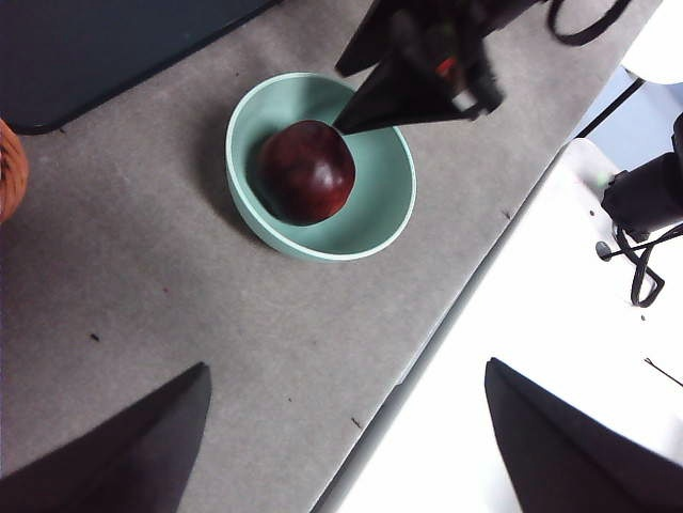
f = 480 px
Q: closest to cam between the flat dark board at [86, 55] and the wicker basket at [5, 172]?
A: The flat dark board at [86, 55] and the wicker basket at [5, 172] differ in depth, and the closer of them is the wicker basket.
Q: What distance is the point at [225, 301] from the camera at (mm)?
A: The depth of the point at [225, 301] is 294 millimetres.
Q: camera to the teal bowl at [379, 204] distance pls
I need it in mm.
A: From the viewpoint of this photo, the teal bowl at [379, 204] is 327 millimetres away.
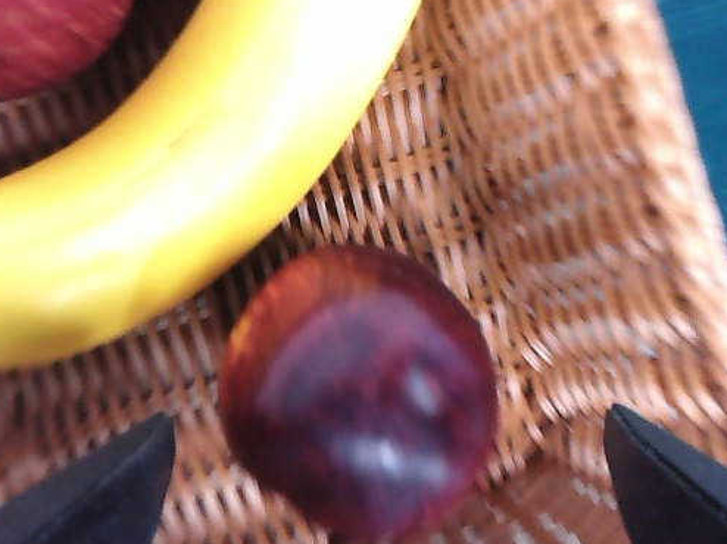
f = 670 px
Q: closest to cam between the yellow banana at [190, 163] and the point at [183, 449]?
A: The yellow banana at [190, 163] and the point at [183, 449] differ in depth, and the closer of them is the yellow banana at [190, 163].
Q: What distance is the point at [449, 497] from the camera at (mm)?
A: The depth of the point at [449, 497] is 127 millimetres.
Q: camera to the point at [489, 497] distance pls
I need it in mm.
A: From the viewpoint of this photo, the point at [489, 497] is 183 millimetres away.
